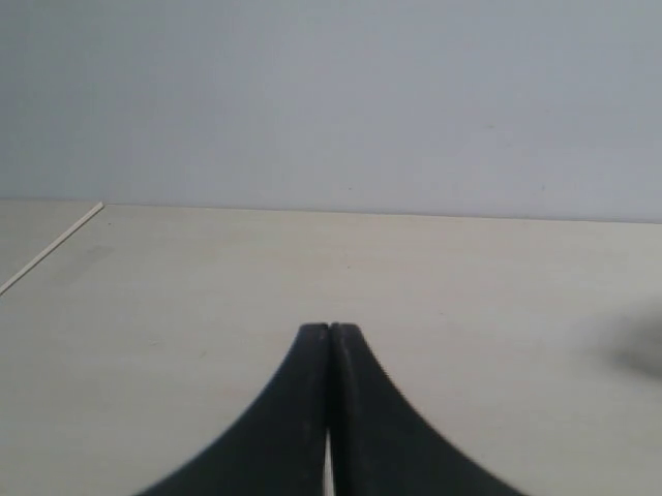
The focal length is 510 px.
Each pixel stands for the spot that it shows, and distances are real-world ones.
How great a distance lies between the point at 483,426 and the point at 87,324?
35.1cm

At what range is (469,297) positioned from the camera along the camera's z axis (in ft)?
1.63

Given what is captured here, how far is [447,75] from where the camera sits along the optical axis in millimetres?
568

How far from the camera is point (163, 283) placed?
53.1cm

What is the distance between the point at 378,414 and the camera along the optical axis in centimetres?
7.9

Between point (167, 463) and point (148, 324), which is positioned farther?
point (148, 324)

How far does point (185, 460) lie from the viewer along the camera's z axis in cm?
33.8

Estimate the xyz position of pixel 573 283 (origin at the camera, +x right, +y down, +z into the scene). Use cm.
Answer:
(24.5, 5.9, 51.6)

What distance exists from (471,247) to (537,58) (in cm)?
21.6

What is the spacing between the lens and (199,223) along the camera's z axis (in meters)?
0.66

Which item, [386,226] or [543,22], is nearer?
[543,22]

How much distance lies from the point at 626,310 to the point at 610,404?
0.442 ft

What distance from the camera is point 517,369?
406 mm

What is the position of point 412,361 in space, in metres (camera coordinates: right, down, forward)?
(0.068, 0.111, 0.418)

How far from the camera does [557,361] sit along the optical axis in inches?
16.35

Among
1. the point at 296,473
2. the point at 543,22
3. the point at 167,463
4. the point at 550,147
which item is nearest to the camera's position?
the point at 296,473

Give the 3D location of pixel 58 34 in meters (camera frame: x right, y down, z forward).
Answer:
(-0.312, -0.220, 0.593)

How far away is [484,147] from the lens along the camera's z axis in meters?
0.61

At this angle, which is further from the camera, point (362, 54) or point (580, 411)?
point (362, 54)

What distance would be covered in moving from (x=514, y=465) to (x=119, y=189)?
1.920 ft

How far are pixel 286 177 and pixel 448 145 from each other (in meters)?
0.21

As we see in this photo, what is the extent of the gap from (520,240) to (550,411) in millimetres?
268

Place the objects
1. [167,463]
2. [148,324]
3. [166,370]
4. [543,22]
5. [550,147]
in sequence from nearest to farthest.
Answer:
[167,463] → [166,370] → [148,324] → [543,22] → [550,147]
